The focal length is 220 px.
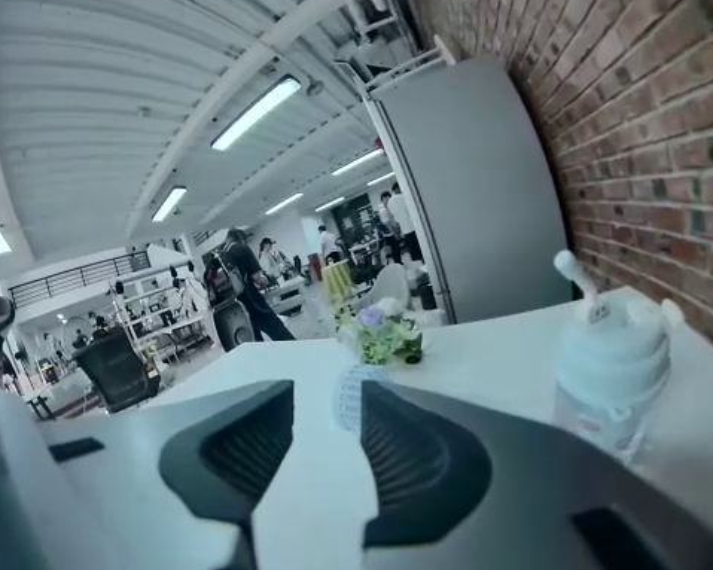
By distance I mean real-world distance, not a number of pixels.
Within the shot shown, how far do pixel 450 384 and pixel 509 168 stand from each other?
0.760 metres

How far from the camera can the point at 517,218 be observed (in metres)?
0.714

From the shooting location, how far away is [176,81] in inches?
45.19

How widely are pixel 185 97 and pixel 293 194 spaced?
2.697 m

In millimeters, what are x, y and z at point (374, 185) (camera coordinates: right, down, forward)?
(367, -1890, 4057)

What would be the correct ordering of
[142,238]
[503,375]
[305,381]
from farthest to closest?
1. [142,238]
2. [305,381]
3. [503,375]

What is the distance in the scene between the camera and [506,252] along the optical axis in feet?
2.508

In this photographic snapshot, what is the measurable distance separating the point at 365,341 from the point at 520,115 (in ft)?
2.997

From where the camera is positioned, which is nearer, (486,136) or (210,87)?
(486,136)

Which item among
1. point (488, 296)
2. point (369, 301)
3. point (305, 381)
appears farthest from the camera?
point (369, 301)

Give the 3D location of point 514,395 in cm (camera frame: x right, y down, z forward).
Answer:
(21.5, 15.0, 26.4)

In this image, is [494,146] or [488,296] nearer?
[494,146]

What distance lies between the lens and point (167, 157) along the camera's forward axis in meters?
1.938

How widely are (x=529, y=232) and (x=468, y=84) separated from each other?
582 millimetres

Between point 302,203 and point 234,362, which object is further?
point 302,203

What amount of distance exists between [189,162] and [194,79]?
5.018ft

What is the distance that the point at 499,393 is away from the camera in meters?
0.279

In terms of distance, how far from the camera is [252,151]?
2987mm

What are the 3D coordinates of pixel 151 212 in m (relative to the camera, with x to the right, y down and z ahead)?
(-3.669, -1.272, 2.963)

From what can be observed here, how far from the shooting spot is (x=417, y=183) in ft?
2.611

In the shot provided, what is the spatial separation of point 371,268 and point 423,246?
237.5 centimetres

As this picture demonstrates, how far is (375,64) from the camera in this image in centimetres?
161.4

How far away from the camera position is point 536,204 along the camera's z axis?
2.209 feet
